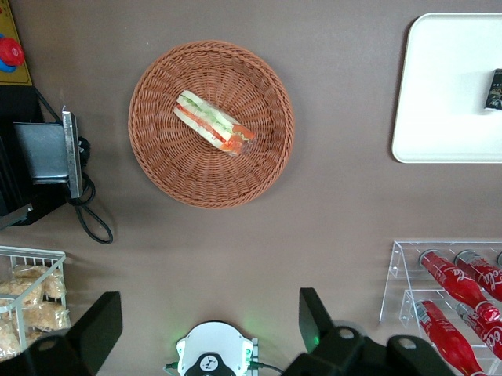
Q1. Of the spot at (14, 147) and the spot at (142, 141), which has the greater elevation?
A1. the spot at (14, 147)

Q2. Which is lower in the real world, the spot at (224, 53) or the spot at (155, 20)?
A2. the spot at (155, 20)

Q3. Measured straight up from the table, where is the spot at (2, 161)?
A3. 5.3 in

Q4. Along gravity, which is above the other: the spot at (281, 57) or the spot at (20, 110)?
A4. the spot at (20, 110)

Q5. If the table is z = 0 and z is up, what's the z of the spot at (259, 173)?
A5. 1.3 in

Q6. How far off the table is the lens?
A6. 23.7 in

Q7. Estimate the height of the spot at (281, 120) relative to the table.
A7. 1.7 in

